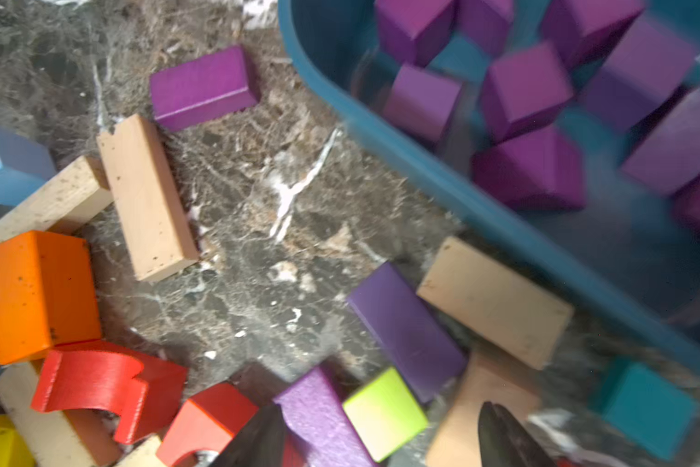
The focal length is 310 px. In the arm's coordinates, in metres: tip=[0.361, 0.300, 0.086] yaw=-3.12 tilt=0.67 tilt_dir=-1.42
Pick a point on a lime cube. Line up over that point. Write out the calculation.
Lime cube: at (383, 413)
Where the gripper would land: (389, 385)
Error right in the picture ~ -0.003 m
Error up in the picture ~ -0.012 m
Picture right, in the arm's axes = (cos(yaw), sin(yaw)) = (cos(-3.12), sin(-3.12)) = (-1.000, -0.022)
Picture up, in the arm's axes = (-sin(yaw), cos(yaw)) = (0.022, -1.000)
Move = error right * picture right + error up * picture up = -0.003 * (-1.000, -0.022) + (-0.012) * (0.022, -1.000) = (0.003, 0.012) m
Target = tip + move = (0.361, 0.300) + (0.003, 0.012) = (0.364, 0.312) m
Length of the move = sqrt(0.003**2 + 0.012**2) = 0.012 m
Lined up to begin with (within 0.02 m)? 0.012 < 0.02, so yes
